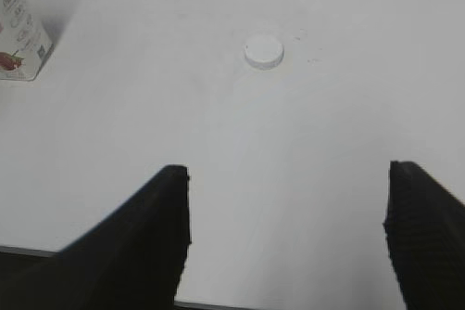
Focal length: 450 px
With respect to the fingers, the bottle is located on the left.
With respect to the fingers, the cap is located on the left.
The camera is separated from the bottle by 0.394 m.
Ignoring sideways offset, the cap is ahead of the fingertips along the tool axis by 0.343 m.
